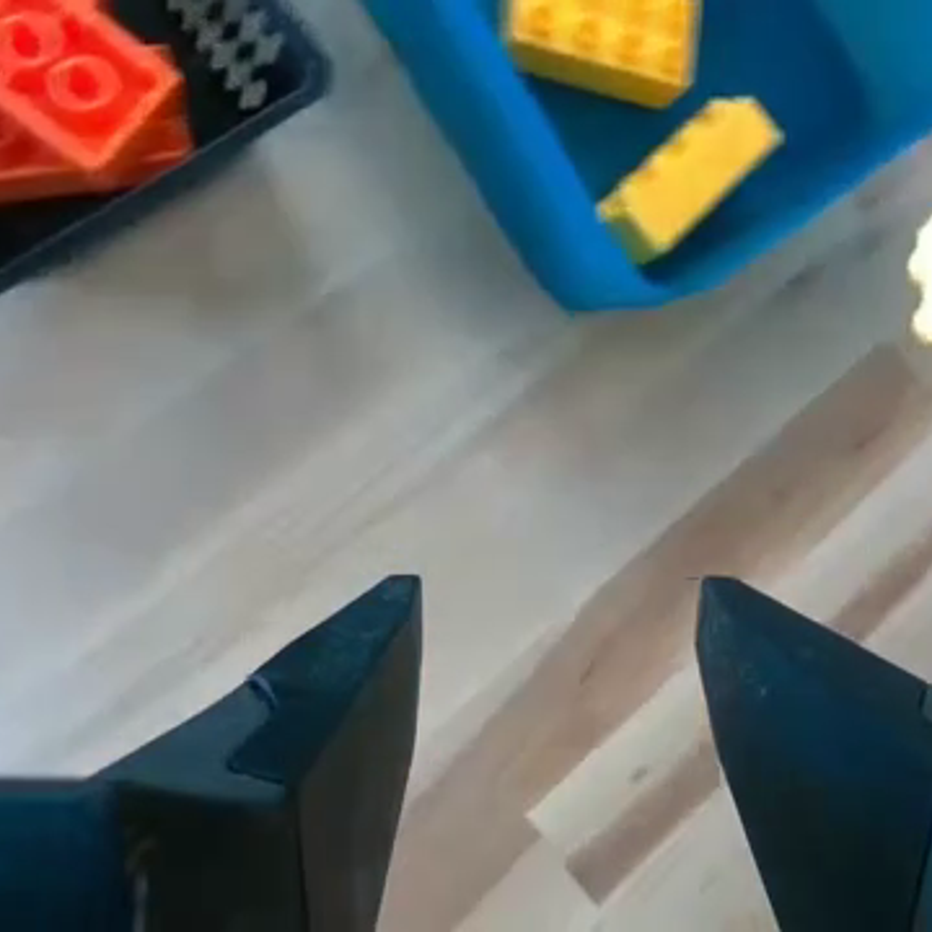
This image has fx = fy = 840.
If the yellow-orange studded plastic brick at (726, 141) and the red block at (45, 60) traded places in a tray, with the red block at (45, 60) moving to where the yellow-orange studded plastic brick at (726, 141) is, which way in the image would the red block at (45, 60) move, left or right?
Answer: right
To avoid crossing, the arm entering from the image's right edge should take which object, the yellow-orange studded plastic brick at (726, 141) or the red block at (45, 60)?
Answer: the yellow-orange studded plastic brick
If the photo were rotated a quarter turn clockwise, would the blue bin at (863, 68) end up nearer the bottom or top?
Answer: bottom
